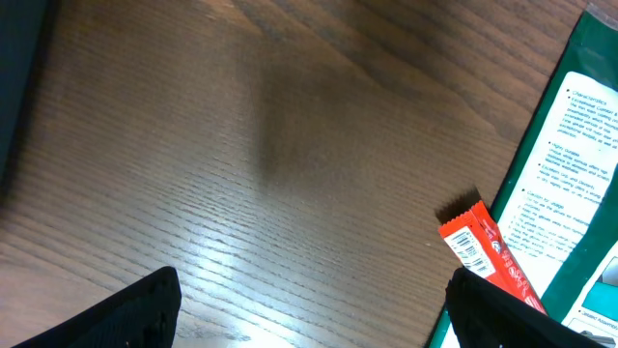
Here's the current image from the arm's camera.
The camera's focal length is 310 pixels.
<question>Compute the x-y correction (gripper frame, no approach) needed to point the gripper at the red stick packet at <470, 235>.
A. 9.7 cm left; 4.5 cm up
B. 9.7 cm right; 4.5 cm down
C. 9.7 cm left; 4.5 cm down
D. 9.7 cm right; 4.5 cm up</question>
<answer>B</answer>
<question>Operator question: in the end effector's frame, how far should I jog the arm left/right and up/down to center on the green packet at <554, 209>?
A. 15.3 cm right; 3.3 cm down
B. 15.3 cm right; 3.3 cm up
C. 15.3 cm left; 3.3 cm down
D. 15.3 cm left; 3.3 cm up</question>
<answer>A</answer>
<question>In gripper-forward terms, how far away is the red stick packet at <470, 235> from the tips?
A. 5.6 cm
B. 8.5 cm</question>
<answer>B</answer>
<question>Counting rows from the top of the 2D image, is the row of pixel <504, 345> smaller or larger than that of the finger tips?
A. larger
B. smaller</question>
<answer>A</answer>
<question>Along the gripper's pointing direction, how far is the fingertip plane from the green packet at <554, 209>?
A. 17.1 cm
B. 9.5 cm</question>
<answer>B</answer>
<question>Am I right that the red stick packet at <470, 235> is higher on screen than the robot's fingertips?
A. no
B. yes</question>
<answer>B</answer>
